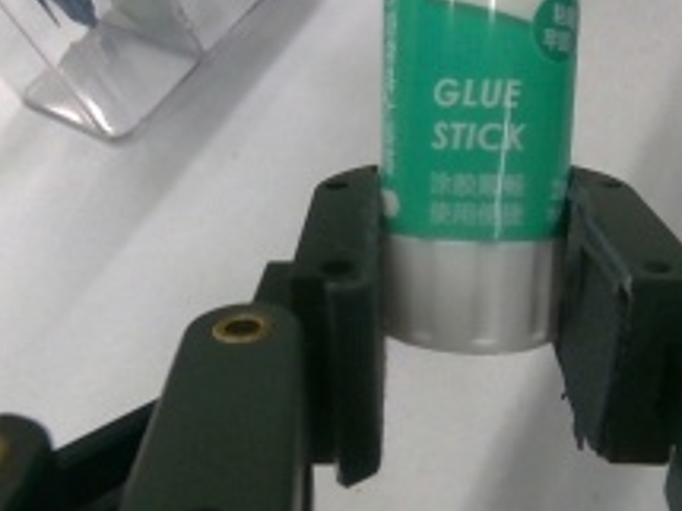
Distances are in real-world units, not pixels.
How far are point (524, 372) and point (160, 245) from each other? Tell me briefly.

roughly 111 mm

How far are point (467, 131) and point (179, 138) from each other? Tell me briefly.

roughly 155 mm

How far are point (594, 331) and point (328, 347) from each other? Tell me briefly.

roughly 36 mm

